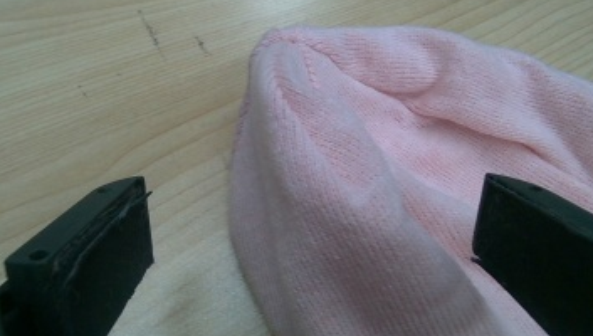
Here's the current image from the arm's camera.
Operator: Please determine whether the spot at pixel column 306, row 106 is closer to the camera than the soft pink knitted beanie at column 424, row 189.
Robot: Yes.
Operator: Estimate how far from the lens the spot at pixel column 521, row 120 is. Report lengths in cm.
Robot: 17.8 cm.
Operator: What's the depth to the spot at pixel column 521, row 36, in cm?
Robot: 23.3 cm.
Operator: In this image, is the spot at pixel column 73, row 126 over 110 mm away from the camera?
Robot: Yes.
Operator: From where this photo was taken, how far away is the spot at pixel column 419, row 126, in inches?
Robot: 7.2 in.
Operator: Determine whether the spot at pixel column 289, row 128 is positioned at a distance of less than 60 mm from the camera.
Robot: No.
